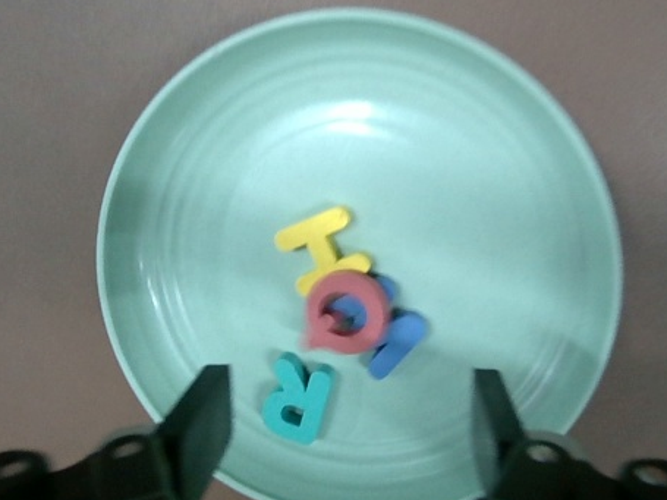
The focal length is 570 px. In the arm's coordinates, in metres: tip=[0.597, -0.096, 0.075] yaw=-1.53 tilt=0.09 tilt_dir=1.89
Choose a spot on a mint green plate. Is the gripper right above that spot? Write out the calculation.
Mint green plate: at (387, 115)
Where the gripper would land: (373, 334)
Offset right in the image ≈ 0.007 m
Offset up in the image ≈ 0.086 m
Image right, in the arm's axes = (cos(yaw), sin(yaw)) = (cos(-1.53), sin(-1.53)) = (0.041, -0.999)
Image up, in the arm's axes = (-sin(yaw), cos(yaw)) = (0.999, 0.041)
Move = offset right * image right + offset up * image up = 0.007 * (0.041, -0.999) + 0.086 * (0.999, 0.041) = (0.086, -0.003) m
New position = tip + move = (0.597, -0.096) + (0.086, -0.003) = (0.683, -0.099) m
Length of the move = sqrt(0.086^2 + (-0.003)^2) = 0.086 m
Lined up (within 0.02 m)? 0.086 >= 0.02, so no
